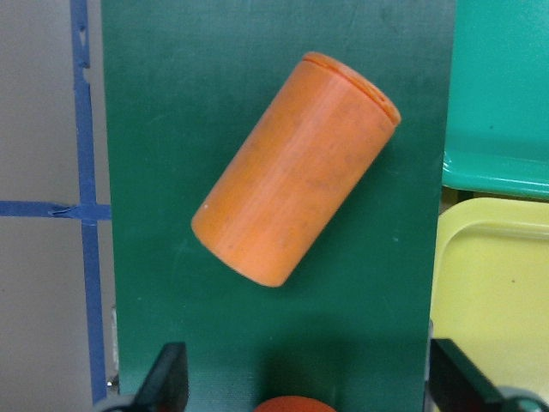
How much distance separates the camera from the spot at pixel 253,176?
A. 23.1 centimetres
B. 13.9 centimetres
B. 13.9 centimetres
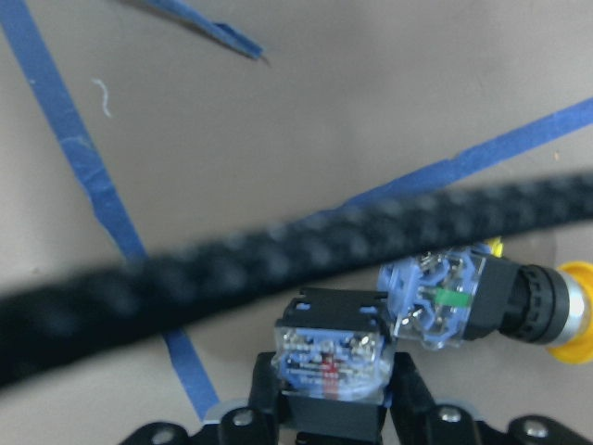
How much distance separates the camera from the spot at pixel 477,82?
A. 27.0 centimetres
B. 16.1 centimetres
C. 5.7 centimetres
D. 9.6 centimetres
B. 16.1 centimetres
